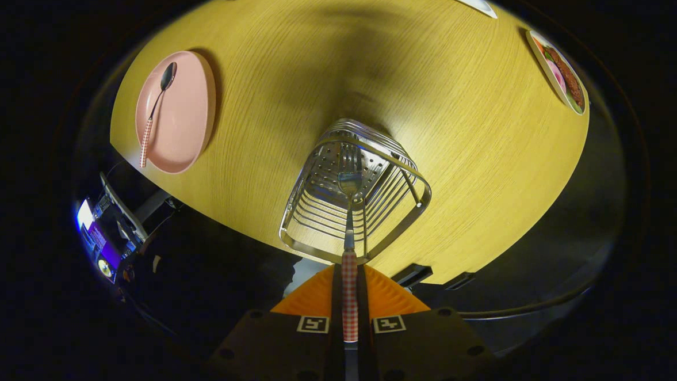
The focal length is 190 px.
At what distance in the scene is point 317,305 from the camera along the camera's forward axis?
0.083m

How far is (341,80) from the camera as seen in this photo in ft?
0.494

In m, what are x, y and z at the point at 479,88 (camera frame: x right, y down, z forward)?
(0.146, -0.126, 0.128)

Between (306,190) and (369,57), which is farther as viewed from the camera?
(306,190)

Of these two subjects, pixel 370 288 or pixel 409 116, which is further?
pixel 409 116

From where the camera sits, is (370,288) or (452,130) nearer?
(370,288)

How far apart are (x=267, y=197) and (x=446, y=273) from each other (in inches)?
15.00

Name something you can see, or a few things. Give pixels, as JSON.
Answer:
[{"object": "fork", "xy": [350, 230]}, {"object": "spoon", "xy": [168, 76]}, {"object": "wire holder", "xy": [355, 191]}, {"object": "pink plate", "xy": [188, 113]}]

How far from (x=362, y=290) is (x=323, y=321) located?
4.2 cm

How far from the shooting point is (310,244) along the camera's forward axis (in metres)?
0.287

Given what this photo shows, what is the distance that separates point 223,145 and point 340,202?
0.570ft

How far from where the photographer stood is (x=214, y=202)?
26.3 cm

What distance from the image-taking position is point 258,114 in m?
0.178

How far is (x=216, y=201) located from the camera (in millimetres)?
261

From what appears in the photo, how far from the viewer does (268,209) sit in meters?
0.254

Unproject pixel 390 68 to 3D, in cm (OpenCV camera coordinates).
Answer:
(4.7, -13.2, 13.7)

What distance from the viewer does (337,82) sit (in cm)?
15.3

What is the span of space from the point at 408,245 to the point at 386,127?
0.204 metres
